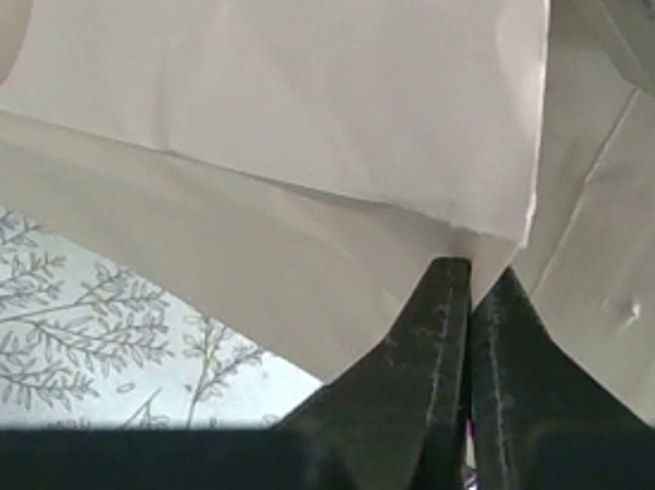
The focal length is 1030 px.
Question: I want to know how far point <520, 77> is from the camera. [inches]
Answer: 4.3

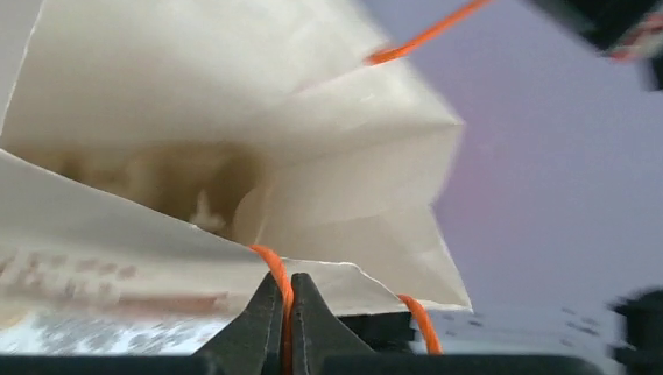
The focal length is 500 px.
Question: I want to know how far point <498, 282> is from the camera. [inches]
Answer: 33.6

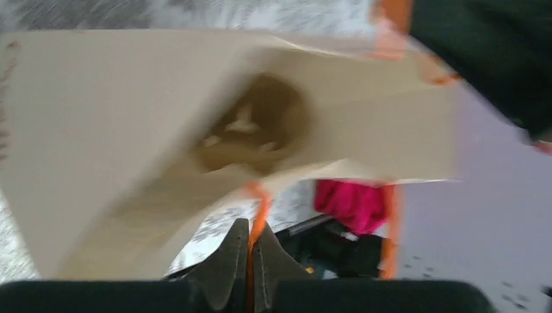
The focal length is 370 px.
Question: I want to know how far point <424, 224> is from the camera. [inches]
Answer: 33.4

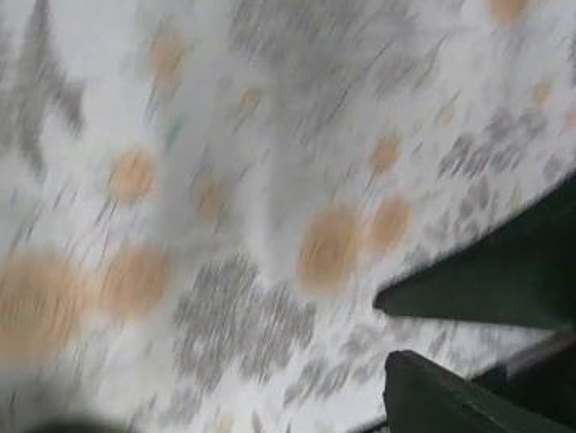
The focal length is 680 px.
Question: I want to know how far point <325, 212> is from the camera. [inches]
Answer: 12.3

